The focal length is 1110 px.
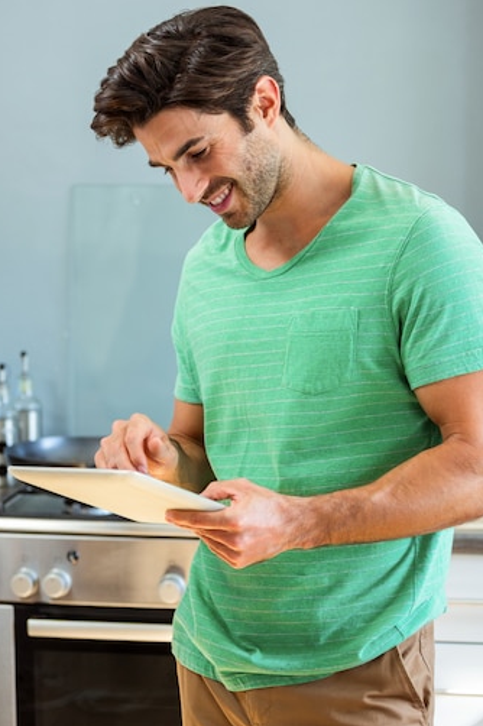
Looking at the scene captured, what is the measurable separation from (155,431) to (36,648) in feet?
3.10

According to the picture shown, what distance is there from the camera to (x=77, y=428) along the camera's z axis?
2.73m

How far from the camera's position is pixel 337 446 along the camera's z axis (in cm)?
125

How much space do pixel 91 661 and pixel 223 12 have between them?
4.48 ft

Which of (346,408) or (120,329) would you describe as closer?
(346,408)

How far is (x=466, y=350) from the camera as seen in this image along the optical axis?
3.80ft

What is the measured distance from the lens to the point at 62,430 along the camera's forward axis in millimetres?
2759

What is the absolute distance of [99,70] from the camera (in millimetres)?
2676

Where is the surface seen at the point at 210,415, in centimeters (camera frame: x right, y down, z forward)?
(-4, 7, 138)

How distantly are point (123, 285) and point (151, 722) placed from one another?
1.03m

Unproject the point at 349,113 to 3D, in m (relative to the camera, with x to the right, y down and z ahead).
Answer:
(0.26, -0.60, 2.64)

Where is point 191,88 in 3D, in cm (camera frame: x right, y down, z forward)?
(-6, -31, 124)

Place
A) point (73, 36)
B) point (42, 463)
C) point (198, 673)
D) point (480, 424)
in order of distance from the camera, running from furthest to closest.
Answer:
point (73, 36), point (42, 463), point (198, 673), point (480, 424)

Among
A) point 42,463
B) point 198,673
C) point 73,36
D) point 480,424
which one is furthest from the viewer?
point 73,36

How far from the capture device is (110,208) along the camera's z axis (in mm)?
2697

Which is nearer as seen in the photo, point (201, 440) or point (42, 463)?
point (201, 440)

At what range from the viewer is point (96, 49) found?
2678mm

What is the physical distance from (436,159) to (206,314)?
4.58ft

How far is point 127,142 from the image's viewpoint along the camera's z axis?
1.35 m

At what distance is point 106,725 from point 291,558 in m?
1.09

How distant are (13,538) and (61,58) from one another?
3.95 feet

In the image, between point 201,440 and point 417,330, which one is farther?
point 201,440

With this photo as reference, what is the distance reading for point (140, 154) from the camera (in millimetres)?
2686
